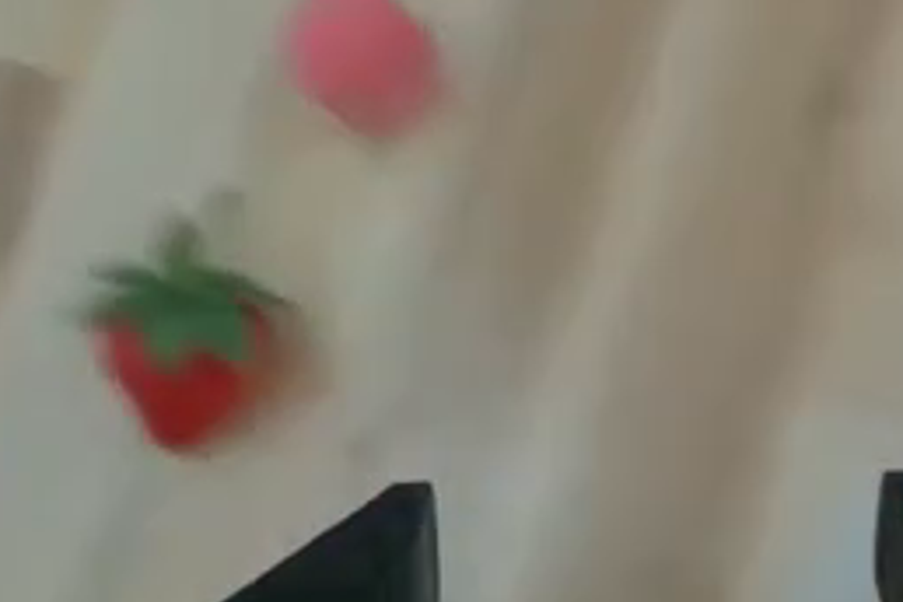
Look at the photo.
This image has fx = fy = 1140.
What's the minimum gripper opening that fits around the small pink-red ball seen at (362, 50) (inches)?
1.3
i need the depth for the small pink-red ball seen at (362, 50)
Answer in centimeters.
22.9
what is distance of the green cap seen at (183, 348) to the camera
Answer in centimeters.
21.3
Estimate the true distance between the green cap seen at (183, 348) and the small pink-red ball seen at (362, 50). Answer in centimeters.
6.9
